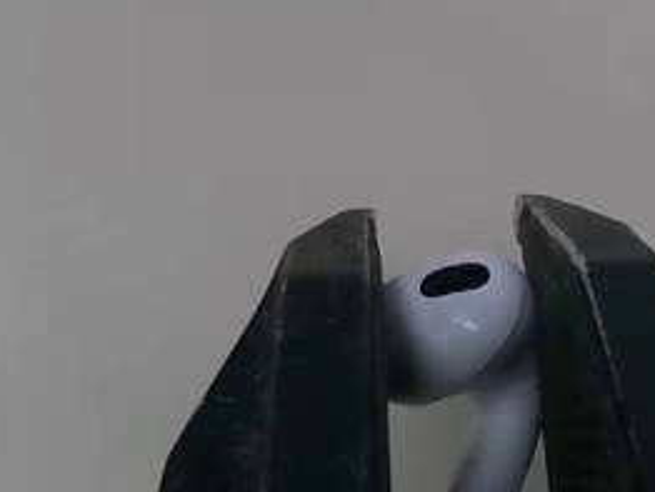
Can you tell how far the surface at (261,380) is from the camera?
Roughly 2.8 in.
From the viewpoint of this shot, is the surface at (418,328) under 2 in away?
no
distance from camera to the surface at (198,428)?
That's 2.8 in.
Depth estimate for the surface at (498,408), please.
3.4 in or so.
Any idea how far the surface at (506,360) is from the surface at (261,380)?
I get 1.0 in.
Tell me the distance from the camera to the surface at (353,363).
The depth is 2.8 in.
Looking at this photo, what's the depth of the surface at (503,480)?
I'd estimate 3.3 in.
